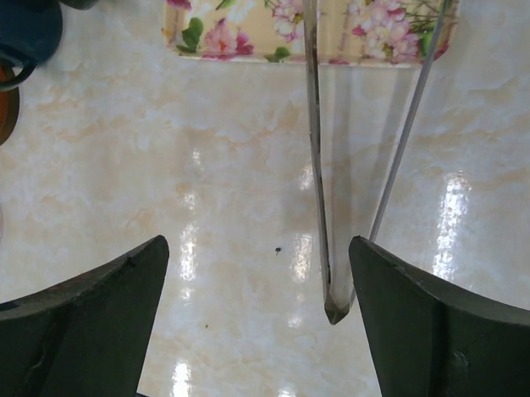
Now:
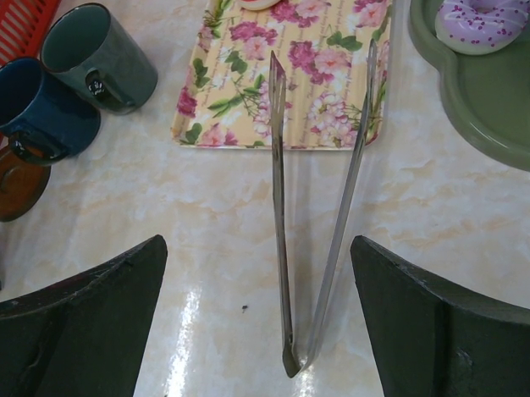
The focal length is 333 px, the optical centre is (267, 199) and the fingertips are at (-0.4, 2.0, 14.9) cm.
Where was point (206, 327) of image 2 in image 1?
[238, 267]
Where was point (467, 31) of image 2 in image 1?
out of view
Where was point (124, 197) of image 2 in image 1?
[119, 122]
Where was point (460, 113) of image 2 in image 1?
out of view
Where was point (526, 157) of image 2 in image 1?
out of view
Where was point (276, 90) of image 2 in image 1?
out of view
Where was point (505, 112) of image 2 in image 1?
out of view
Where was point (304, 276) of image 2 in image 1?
[342, 218]
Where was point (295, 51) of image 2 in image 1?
out of view
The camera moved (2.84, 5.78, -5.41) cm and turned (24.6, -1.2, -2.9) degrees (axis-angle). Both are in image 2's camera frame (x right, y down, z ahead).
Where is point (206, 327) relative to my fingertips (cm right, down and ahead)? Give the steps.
In image 1: (238, 267)
Lens distortion: small
With the camera's turn undone = (238, 267) rotated by (-24.6, 1.2, 2.9) degrees = (231, 440)
Parallax in y = 440 - 327 = 113 px
Pixels from centre = 440 - 199 = 241 px
Depth = (focal length × move down - pixels from centre × move ahead) / parallax = (333 × 5.78 - 241 × (-5.41)) / 113 = (1924.74 - (-1303.81)) / 113 = 3228.55 / 113 = 28.6 cm
Right of the camera = (x - centre x) × depth / focal length = (206 - 267) × 28.6 / 333 = -5.2 cm
Down from the camera = (y - centre y) × depth / focal length = (327 - 199) × 28.6 / 333 = 11.0 cm
Offset = (right, down, depth) - fingertips = (-5.2, 11.0, 28.6) - (-0.4, 2.0, 14.9) = (-4.8, 9.0, 13.7) cm
Would the fingertips close on that exact spot? no
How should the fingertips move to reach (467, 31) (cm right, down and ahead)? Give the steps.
In image 1: out of view, so can't triangulate
Estimated depth ≈ 26.9 cm
Right of the camera ≈ 16.4 cm
Down from the camera ≈ -13.7 cm
Offset = (right, down, depth) - fingertips = (16.4, -13.7, 26.9) - (-0.4, 2.0, 14.9) = (16.8, -15.7, 12.0) cm
Would the fingertips close on that exact spot? no
